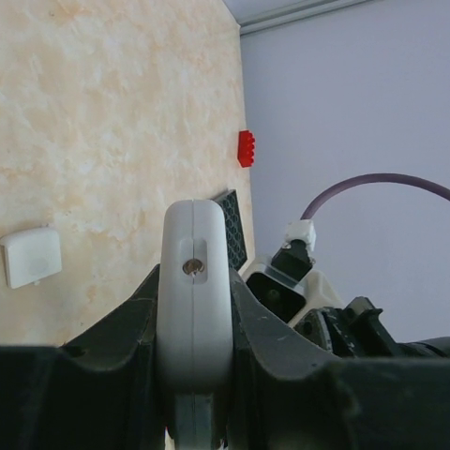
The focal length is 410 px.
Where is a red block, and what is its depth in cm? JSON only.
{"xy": [245, 135], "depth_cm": 77.9}
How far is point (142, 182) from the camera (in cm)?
43.7
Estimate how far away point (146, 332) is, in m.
0.089
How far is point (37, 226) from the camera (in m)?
0.297
